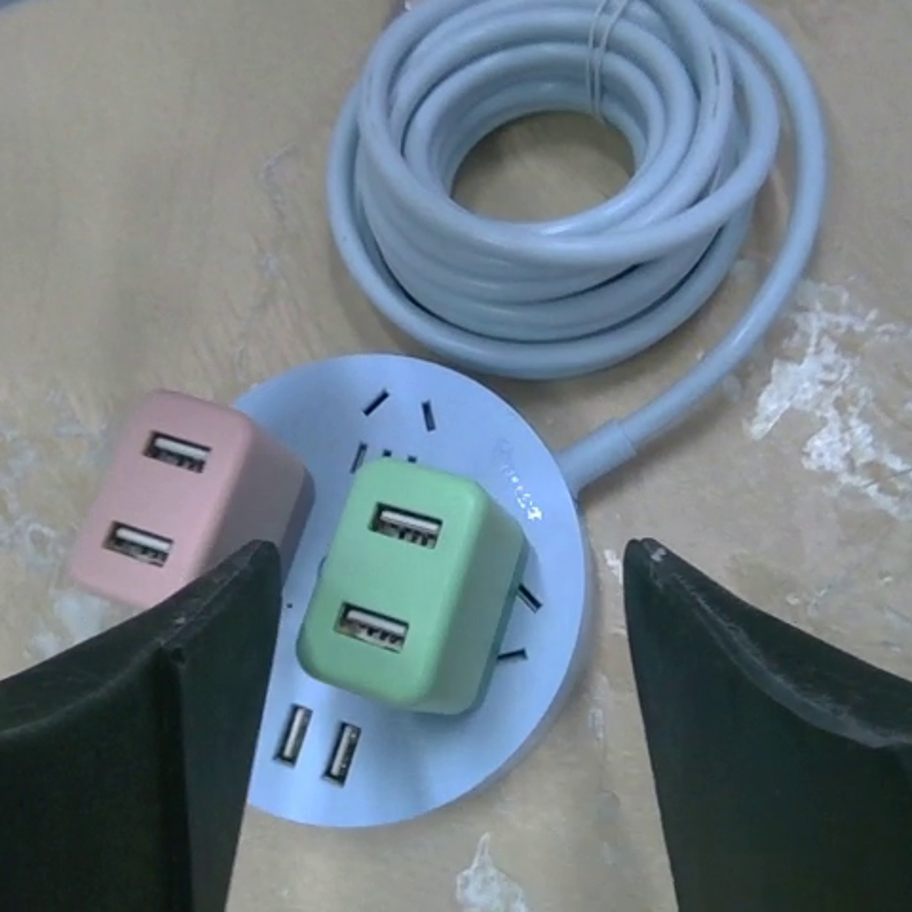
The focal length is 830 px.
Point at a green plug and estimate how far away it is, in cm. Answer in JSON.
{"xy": [407, 612], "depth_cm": 13.6}
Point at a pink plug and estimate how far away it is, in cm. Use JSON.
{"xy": [206, 485], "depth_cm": 14.8}
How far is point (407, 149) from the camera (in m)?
0.201
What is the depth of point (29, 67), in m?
0.292
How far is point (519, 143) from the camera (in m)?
0.241
